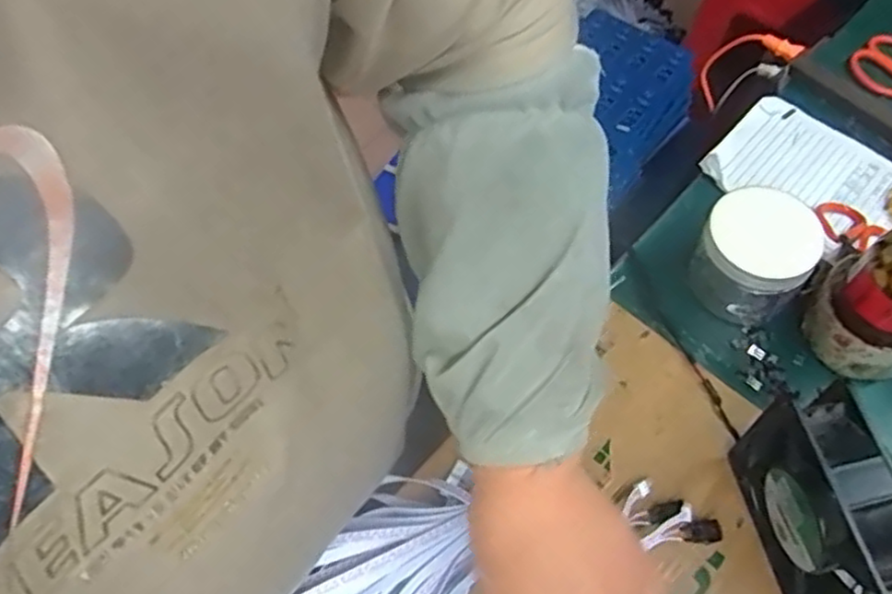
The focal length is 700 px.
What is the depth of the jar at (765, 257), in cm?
53.2
